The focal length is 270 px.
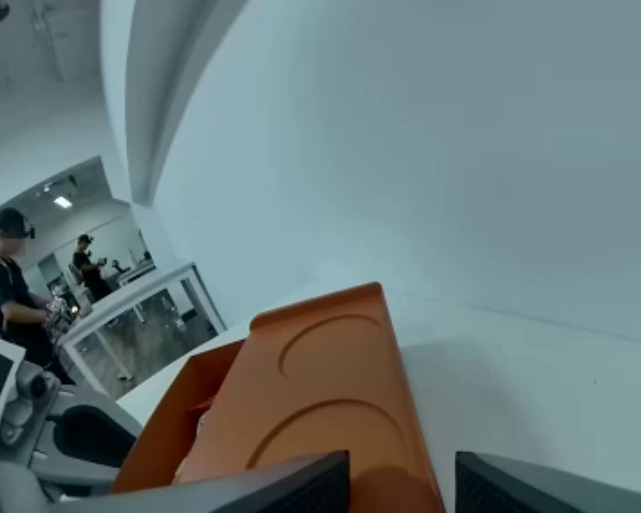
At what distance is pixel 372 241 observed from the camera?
41.9cm

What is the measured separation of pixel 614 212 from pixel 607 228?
1.6cm

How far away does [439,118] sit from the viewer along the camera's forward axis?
26.4cm

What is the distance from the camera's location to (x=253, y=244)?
32.54 inches

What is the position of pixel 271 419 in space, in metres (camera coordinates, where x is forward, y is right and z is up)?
(0.132, -0.030, -0.084)

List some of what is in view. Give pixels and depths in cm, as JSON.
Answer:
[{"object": "box", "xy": [322, 392], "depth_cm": 13.3}]

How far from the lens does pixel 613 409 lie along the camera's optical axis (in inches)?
4.00

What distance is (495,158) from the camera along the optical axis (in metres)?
0.228

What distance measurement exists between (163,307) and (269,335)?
3.061 meters

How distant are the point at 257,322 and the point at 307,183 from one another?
32.5cm

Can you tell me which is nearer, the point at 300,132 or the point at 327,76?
the point at 327,76

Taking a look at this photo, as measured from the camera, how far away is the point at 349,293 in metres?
0.211

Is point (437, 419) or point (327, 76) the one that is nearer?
point (437, 419)

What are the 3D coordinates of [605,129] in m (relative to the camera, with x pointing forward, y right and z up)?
(0.137, 0.206, 0.119)

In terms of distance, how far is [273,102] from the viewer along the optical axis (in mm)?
489

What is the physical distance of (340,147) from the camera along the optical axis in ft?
1.320

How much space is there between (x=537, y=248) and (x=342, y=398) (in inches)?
9.36

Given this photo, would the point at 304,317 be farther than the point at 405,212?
No
